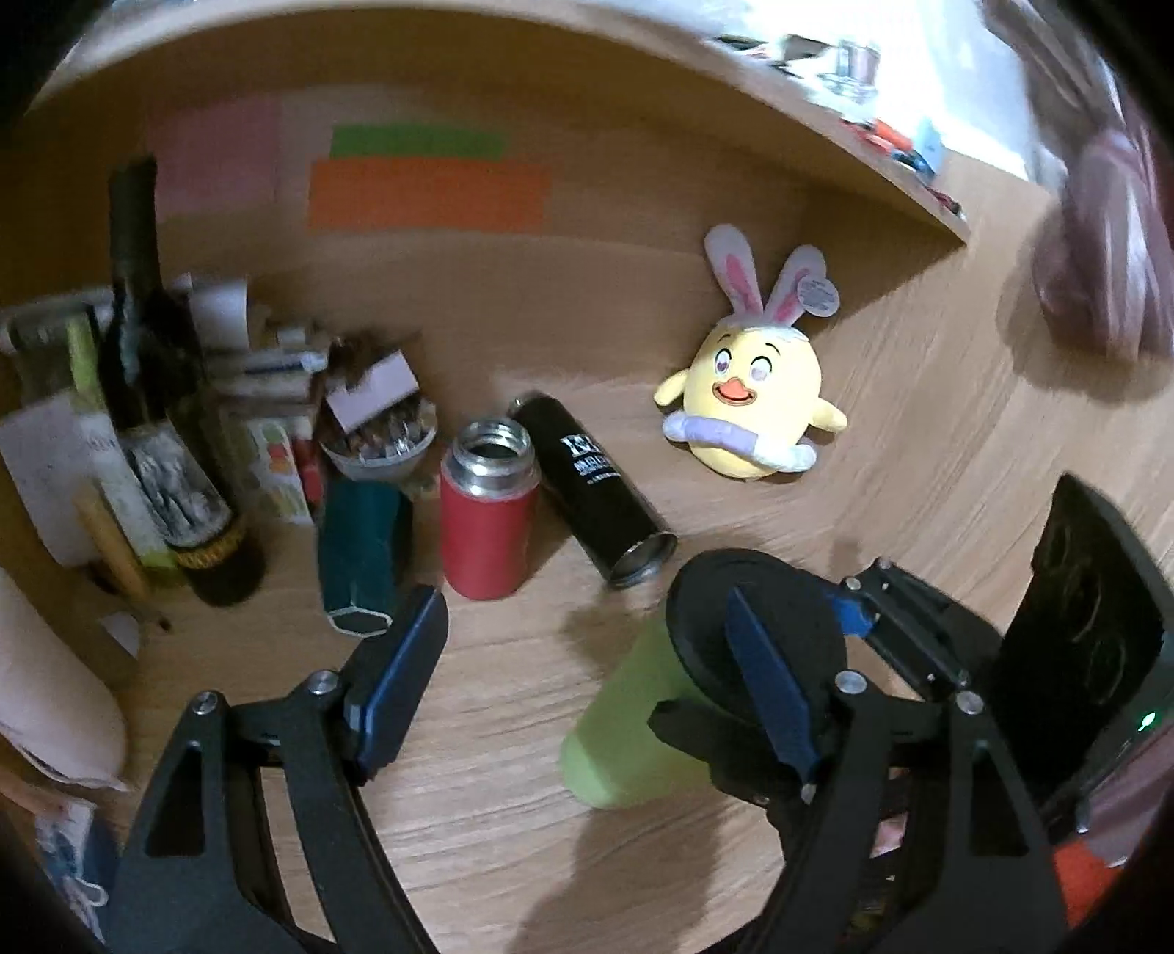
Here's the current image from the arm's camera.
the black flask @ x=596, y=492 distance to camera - 0.348m
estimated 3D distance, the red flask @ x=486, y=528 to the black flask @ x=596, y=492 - 0.110m
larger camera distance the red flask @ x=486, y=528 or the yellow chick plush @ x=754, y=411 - the yellow chick plush
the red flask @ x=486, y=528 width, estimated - 0.058m
